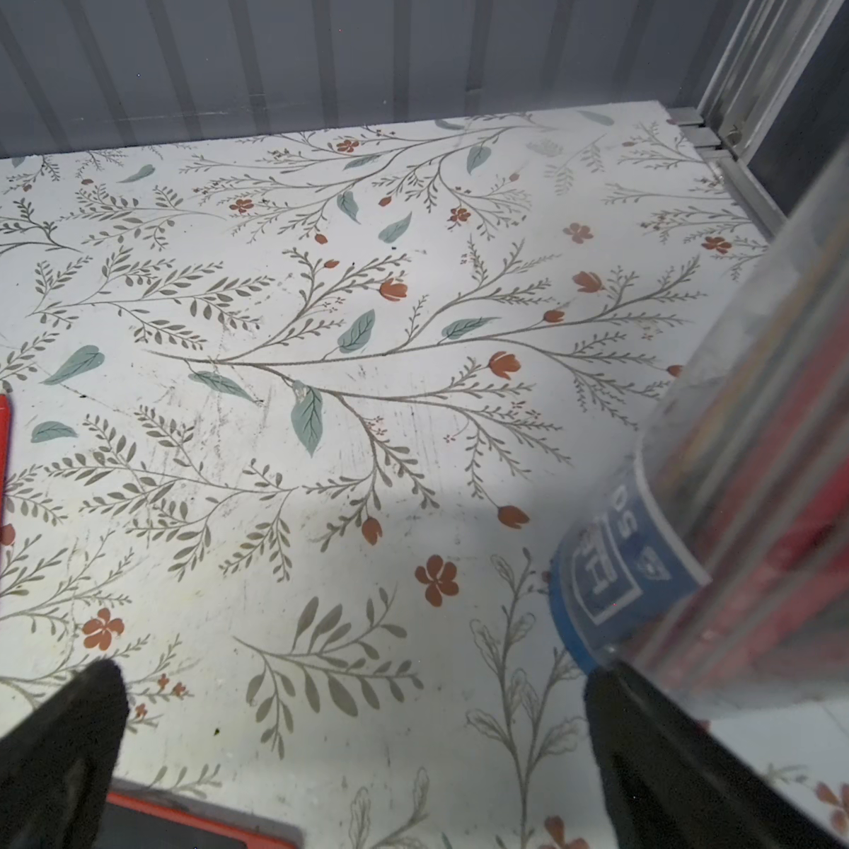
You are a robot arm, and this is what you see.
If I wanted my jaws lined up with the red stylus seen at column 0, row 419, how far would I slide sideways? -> left: 17.5 cm
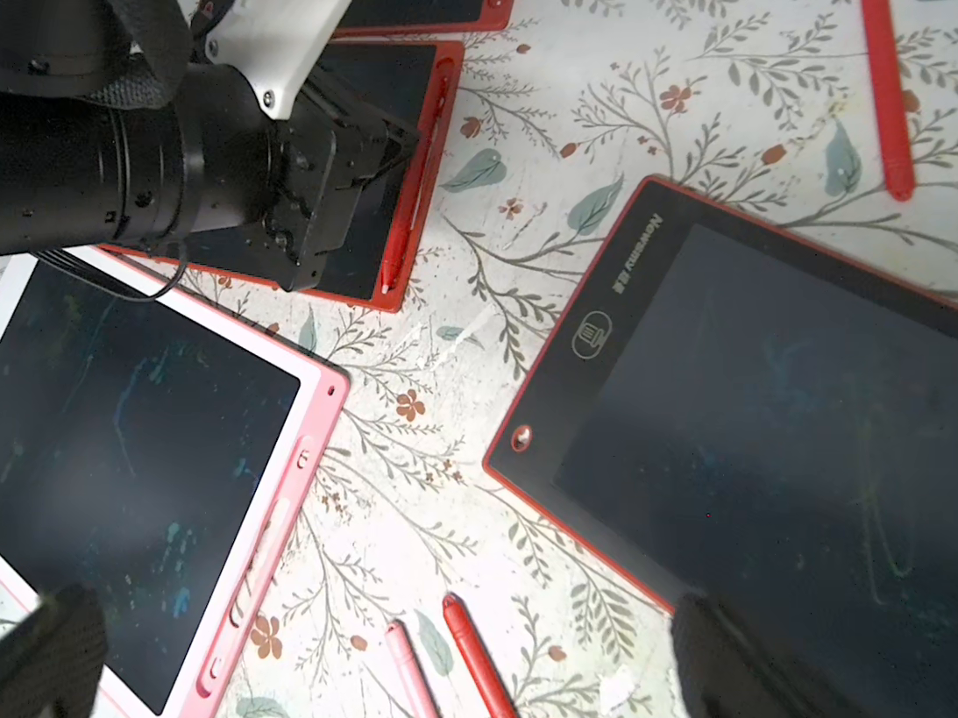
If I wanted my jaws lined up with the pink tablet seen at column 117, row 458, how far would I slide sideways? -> left: 16.0 cm
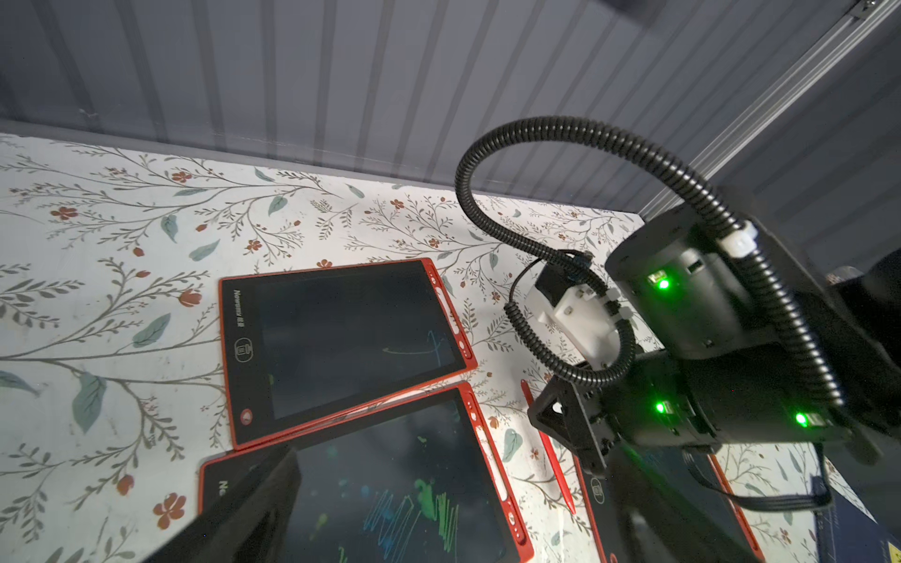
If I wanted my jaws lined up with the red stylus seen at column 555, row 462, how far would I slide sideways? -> right: 10.3 cm
